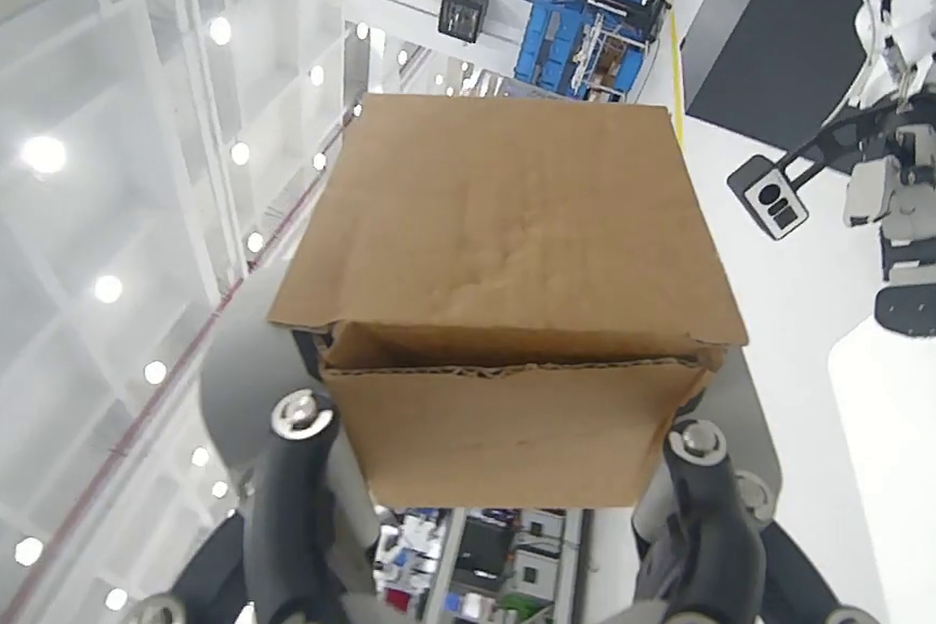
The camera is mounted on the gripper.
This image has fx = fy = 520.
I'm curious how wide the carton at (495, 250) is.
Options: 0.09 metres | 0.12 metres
0.09 metres
